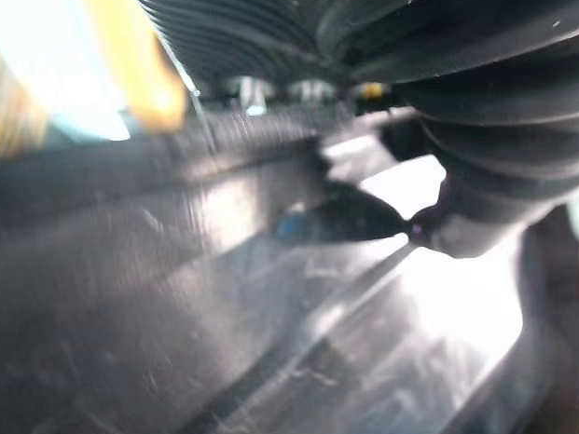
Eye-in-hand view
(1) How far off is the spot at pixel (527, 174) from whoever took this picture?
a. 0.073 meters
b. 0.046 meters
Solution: a
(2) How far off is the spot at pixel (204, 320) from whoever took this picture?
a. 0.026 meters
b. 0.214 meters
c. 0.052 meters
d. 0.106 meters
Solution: d
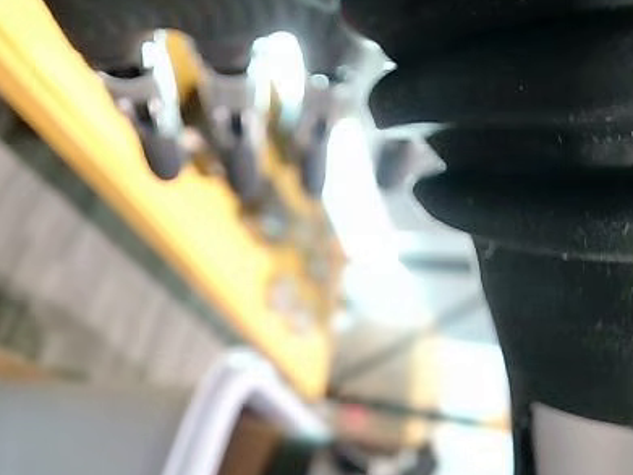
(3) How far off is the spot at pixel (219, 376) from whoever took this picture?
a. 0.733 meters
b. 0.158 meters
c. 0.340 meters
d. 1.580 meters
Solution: c
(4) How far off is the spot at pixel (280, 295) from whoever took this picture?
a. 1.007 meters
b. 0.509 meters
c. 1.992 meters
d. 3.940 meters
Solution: a
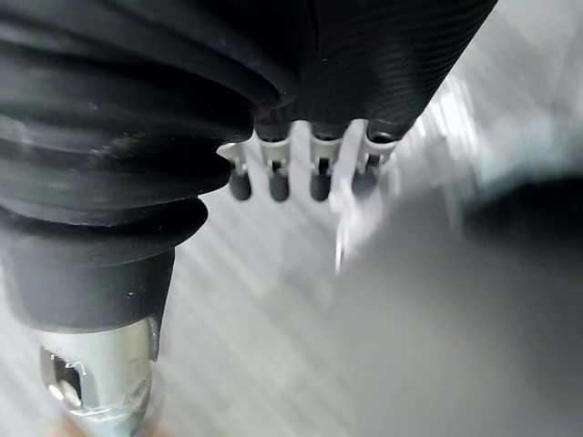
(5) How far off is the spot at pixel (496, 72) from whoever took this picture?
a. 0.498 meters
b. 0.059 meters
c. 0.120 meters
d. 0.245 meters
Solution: a
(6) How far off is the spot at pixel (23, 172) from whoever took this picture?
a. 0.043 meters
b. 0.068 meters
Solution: a
